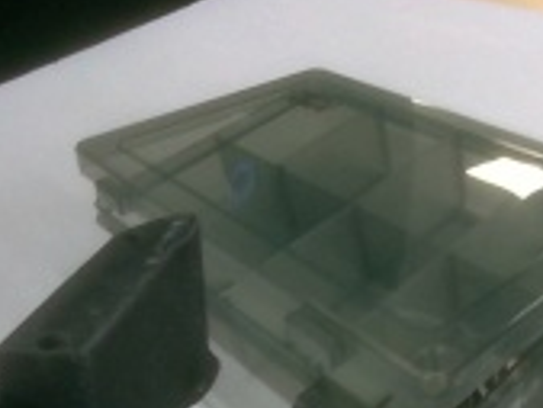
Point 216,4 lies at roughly 615 mm from the camera.
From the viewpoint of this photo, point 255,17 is 574 mm away.
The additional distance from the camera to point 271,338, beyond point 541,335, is 31 mm.
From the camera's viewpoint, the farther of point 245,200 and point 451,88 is point 451,88.
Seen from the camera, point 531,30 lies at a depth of 455 mm.
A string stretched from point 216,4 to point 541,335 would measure 487 mm.
